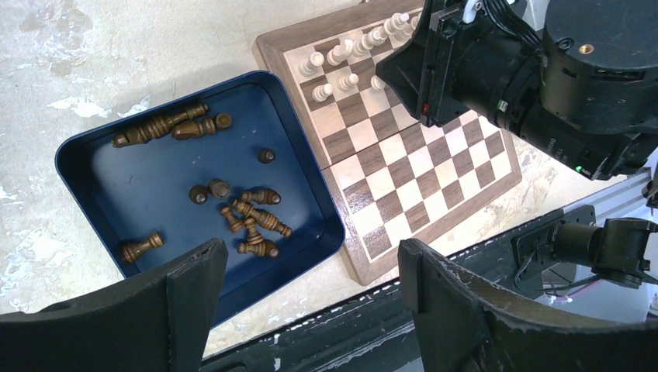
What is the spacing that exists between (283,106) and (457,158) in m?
0.233

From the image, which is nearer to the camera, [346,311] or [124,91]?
[124,91]

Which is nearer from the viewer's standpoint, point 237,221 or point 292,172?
point 237,221

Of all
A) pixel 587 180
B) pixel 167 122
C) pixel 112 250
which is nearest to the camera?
pixel 112 250

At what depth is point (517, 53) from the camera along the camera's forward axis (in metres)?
0.203

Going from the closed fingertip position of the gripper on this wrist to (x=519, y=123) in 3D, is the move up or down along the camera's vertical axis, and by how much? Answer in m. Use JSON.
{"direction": "up", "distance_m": 0.066}

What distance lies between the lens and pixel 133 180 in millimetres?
298

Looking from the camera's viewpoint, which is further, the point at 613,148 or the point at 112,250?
the point at 112,250

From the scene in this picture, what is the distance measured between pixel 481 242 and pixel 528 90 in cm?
33.4

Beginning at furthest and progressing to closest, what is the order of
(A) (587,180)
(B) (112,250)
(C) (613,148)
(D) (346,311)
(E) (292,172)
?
(A) (587,180)
(D) (346,311)
(E) (292,172)
(B) (112,250)
(C) (613,148)

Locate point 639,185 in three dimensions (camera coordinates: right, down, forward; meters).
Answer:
(0.598, -0.007, 0.645)

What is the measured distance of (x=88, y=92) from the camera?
11.12 inches

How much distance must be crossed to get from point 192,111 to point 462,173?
32.4cm

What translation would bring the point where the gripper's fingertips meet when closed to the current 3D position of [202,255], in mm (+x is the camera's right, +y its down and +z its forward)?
(-39, -1, -30)

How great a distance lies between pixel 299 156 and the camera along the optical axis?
0.346 metres

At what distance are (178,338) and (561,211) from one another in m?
0.622

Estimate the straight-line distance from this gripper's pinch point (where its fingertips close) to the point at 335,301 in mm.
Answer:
267

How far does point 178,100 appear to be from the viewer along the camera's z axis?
25.9cm

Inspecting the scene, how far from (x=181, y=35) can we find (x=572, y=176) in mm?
616

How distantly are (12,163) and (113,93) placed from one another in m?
0.094

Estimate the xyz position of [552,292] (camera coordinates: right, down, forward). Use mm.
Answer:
(362, 171, 546)

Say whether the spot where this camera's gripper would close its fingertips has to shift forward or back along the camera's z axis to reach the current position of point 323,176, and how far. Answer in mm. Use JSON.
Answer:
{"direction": "forward", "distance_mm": 169}

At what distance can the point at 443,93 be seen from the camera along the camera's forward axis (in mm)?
237

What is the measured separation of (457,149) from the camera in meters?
0.421

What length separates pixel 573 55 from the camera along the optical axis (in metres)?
0.137

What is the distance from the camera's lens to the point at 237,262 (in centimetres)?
33.9

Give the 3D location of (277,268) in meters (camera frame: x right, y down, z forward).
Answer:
(-0.059, 0.083, 0.347)
